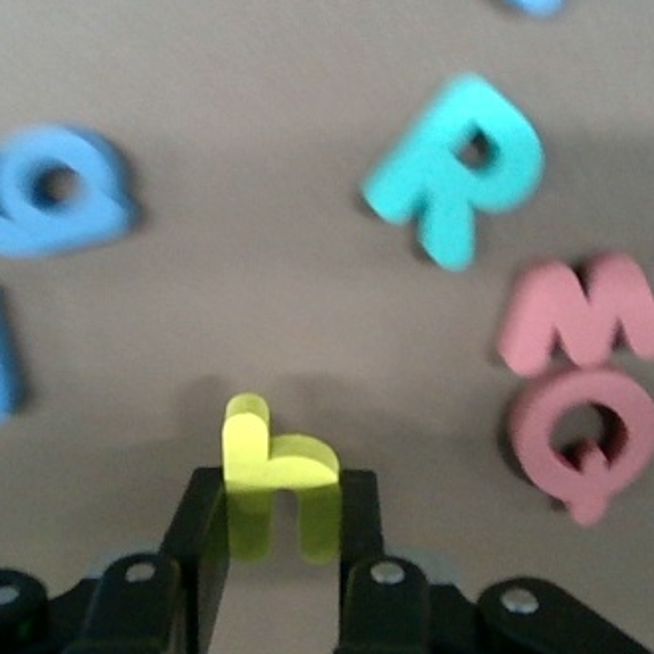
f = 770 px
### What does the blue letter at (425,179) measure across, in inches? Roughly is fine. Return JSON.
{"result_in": 1}

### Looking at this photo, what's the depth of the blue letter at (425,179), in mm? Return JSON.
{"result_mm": 157}

